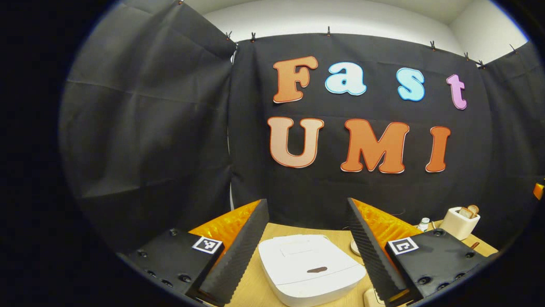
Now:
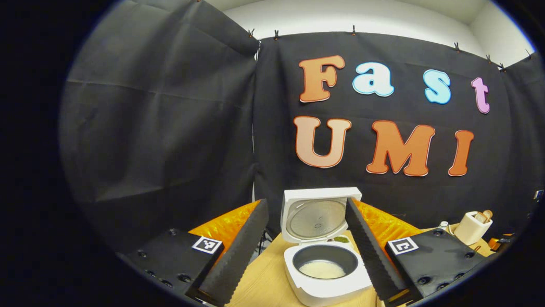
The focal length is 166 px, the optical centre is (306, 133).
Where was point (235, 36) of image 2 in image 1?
[212, 39]
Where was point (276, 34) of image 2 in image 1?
[253, 36]
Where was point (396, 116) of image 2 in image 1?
[369, 114]
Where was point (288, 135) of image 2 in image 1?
[262, 136]
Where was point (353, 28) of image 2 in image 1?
[328, 30]
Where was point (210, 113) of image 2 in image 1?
[185, 114]
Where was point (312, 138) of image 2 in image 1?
[286, 138]
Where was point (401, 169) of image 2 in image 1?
[376, 166]
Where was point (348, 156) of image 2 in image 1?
[322, 155]
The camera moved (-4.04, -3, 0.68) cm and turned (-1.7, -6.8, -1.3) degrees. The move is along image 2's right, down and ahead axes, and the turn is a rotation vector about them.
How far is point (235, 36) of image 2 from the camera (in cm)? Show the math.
Match in image 1: (212, 39)
Lens distortion: too large to triangulate
Depth ~ 81.8 cm
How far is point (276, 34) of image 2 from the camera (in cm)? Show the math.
Match in image 1: (253, 36)
Lens distortion: too large to triangulate
Depth ~ 103.0 cm
